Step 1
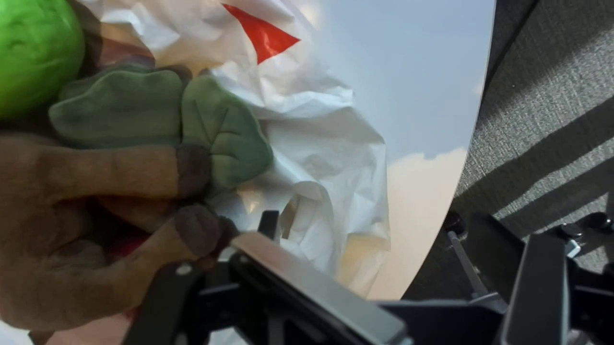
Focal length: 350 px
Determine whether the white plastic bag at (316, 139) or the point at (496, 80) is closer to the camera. white plastic bag at (316, 139)
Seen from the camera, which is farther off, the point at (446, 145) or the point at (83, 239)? point at (446, 145)
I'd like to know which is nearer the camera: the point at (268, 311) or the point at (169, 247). point at (268, 311)
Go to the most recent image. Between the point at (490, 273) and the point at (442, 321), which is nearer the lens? point at (442, 321)
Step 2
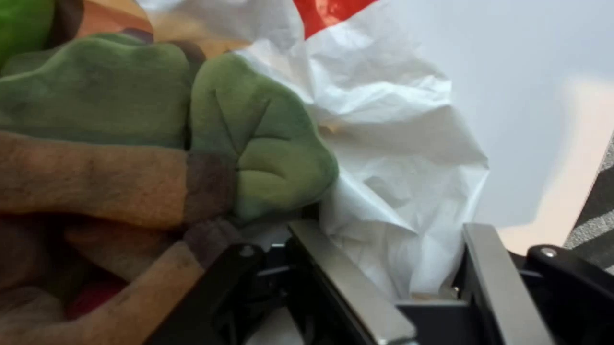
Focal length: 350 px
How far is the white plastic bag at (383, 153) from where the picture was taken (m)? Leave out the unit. 0.135
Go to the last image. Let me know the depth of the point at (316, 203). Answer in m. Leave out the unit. 0.134
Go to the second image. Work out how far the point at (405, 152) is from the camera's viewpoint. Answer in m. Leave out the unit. 0.134
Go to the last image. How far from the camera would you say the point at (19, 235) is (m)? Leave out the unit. 0.112
